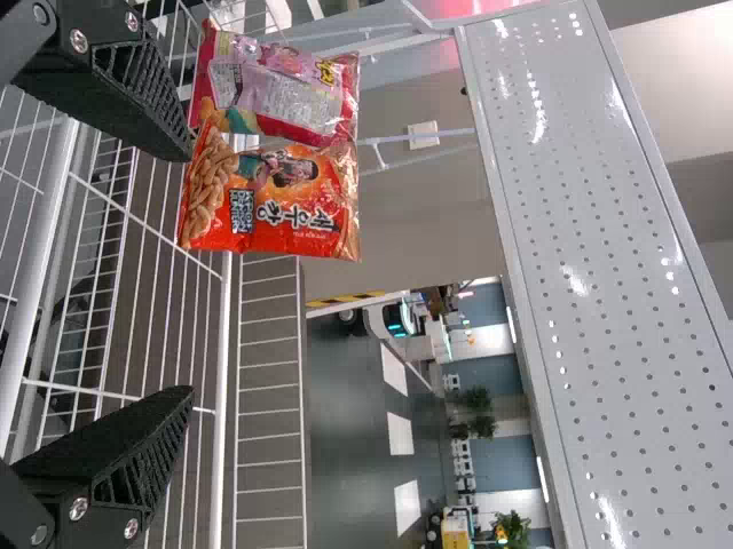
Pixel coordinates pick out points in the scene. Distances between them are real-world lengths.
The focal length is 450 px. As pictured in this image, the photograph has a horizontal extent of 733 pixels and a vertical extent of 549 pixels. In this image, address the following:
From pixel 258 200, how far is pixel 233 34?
25.6cm

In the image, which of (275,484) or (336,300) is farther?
(336,300)

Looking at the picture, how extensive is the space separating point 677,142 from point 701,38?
18.57 inches

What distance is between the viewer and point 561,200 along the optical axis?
513 millimetres

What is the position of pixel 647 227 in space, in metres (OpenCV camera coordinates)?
(0.297, -0.049, 0.482)

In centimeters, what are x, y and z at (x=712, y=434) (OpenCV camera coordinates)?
(30.2, 14.4, 39.5)

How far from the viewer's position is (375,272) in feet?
7.055

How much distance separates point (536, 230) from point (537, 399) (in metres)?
0.186

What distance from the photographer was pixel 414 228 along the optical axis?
72.05 inches

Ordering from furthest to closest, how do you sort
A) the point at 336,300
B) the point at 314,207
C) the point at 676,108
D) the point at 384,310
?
the point at 384,310
the point at 336,300
the point at 676,108
the point at 314,207

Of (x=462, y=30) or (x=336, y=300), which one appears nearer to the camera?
(x=462, y=30)

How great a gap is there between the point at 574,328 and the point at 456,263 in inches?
65.58

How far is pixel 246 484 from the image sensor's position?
0.480 m

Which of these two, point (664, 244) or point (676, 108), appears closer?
point (664, 244)

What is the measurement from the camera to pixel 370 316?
13.677 ft

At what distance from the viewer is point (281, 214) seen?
1.712 feet

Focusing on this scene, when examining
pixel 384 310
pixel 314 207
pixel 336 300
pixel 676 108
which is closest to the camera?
pixel 314 207

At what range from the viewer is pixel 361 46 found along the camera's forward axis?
2.185 feet

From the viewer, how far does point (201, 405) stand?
500mm

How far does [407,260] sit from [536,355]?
1612 mm

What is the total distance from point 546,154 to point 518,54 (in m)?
0.166

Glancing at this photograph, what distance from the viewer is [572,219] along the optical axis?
1.649 ft

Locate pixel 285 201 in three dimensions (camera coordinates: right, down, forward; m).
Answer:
(-0.100, -0.082, 0.525)
